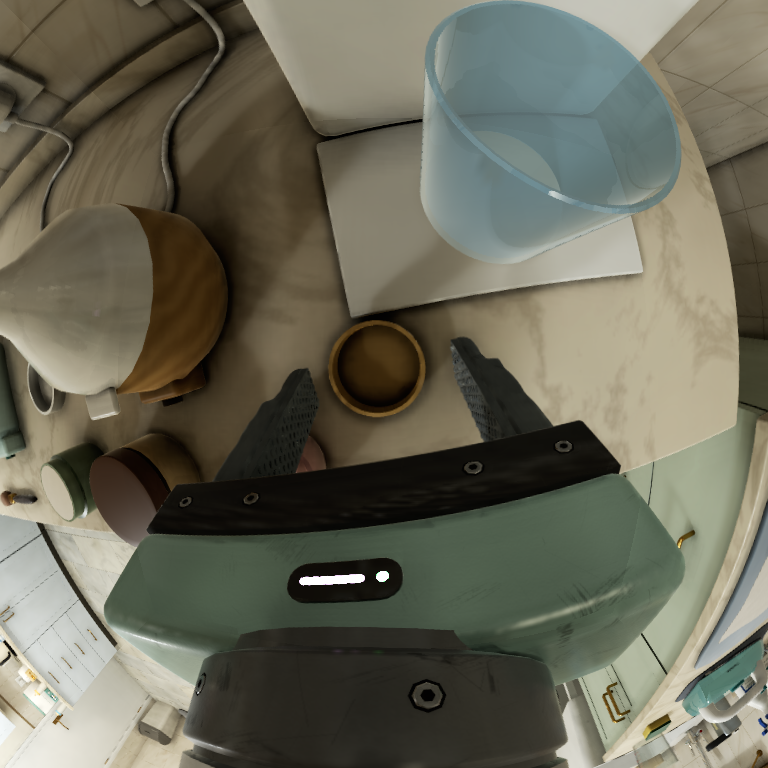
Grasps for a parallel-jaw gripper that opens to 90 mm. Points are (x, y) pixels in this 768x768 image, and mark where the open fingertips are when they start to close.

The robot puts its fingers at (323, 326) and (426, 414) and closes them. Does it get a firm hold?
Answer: Yes

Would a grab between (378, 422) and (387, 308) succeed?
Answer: Yes

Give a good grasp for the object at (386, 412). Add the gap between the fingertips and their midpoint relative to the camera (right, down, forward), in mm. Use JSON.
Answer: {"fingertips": [[325, 333], [431, 400]], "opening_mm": 82, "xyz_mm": [-4, -11, 219]}

